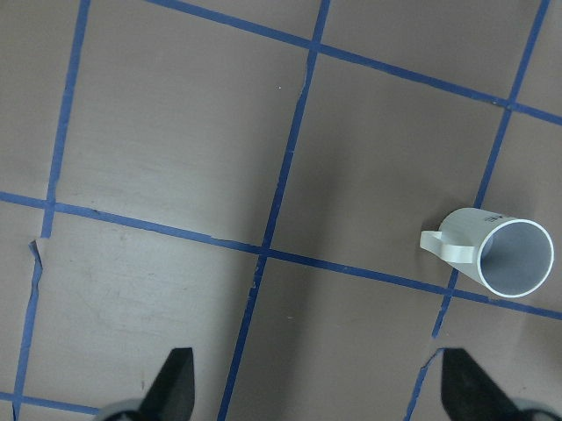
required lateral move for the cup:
right
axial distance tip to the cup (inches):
12.6
